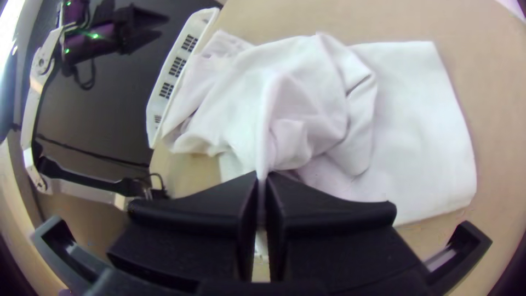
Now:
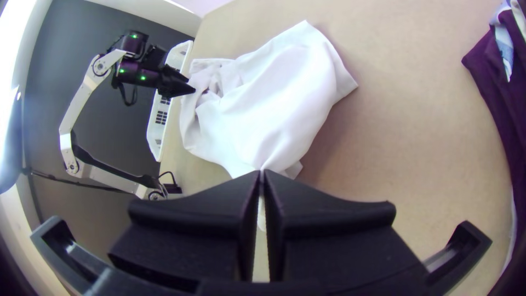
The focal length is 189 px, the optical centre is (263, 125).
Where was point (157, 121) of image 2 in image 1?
[161, 94]
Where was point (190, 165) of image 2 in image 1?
[185, 179]
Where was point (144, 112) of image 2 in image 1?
[151, 77]
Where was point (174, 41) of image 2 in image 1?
[199, 5]
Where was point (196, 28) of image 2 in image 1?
out of view
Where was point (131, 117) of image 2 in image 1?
[136, 81]
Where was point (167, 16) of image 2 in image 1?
out of view
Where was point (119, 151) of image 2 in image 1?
[117, 116]
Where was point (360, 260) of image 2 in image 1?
on the gripper
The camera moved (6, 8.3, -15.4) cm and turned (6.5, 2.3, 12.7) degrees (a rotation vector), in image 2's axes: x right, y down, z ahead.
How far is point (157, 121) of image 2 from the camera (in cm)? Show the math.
Match in image 1: (161, 94)
Lens distortion: too large to triangulate
Depth by eye: about 101.4 cm
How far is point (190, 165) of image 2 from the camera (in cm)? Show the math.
Match in image 1: (185, 179)
Lens distortion: too large to triangulate
Depth by eye: about 51.7 cm
